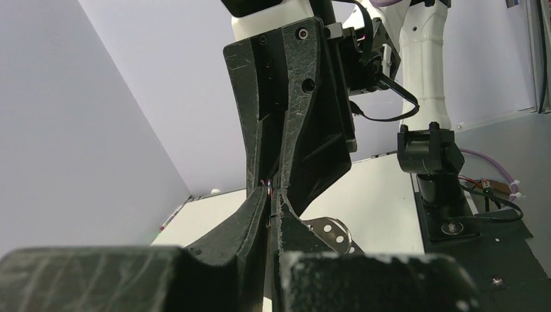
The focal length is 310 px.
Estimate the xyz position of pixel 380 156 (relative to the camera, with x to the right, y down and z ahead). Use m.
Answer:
(0.285, 0.000, 0.822)

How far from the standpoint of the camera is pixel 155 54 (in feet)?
2.97

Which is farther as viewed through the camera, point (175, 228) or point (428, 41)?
point (175, 228)

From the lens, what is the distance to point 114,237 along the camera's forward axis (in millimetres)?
819

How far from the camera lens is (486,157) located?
0.59 meters

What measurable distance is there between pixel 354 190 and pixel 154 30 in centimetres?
69.9

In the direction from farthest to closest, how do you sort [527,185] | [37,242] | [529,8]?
[37,242] → [529,8] → [527,185]

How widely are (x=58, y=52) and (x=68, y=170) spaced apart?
0.31 meters

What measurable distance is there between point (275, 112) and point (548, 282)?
387 millimetres

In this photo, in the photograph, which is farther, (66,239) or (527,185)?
(66,239)

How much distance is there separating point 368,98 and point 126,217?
2.414 ft

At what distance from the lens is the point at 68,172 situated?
2.455 ft

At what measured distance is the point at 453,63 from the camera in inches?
27.27

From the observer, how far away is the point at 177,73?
0.91 m

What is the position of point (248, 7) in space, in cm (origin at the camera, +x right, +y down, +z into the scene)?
(-1.8, -10.0, 20.9)

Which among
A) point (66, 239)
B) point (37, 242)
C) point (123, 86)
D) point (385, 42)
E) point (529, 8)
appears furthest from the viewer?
point (123, 86)

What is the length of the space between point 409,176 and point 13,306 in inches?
27.33

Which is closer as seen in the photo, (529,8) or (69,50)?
(529,8)

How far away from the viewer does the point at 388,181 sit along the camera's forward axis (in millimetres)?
663

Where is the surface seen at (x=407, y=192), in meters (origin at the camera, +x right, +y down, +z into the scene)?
(0.263, 0.072, 0.604)

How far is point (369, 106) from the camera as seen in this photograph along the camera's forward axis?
0.79 m

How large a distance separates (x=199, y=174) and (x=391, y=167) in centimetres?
64.4

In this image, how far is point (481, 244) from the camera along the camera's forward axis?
424 millimetres
